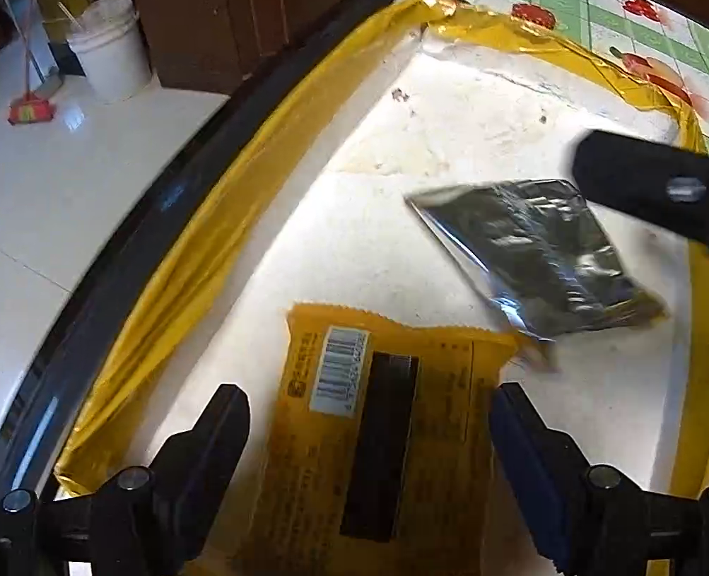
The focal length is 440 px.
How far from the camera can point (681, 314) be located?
154mm

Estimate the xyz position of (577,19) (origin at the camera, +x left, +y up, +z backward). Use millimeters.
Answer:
(-210, 253, -314)

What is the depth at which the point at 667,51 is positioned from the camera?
0.302 metres

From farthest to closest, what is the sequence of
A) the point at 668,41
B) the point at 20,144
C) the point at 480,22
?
1. the point at 20,144
2. the point at 668,41
3. the point at 480,22

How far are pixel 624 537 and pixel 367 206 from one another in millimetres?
163

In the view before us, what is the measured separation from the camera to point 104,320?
0.162m

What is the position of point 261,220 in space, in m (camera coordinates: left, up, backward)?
(0.037, 0.026, -0.169)

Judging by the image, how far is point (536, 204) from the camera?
165mm

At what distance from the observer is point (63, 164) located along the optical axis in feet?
4.379

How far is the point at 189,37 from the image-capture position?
1255mm

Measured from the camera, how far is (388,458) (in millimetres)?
119

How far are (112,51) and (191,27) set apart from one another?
0.378m

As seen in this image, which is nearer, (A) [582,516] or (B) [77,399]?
(A) [582,516]

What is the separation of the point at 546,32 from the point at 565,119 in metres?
0.057

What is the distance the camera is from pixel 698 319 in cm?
14.0

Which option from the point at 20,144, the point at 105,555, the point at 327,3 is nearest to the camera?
the point at 105,555

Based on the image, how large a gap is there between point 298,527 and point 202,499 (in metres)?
0.046

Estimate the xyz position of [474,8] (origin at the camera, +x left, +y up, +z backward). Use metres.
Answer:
(-0.072, 0.170, -0.218)

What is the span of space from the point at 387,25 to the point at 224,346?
0.182m

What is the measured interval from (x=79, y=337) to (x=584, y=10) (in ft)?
1.615

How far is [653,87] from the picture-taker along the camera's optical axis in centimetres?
19.4

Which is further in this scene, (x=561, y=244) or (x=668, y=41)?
(x=668, y=41)
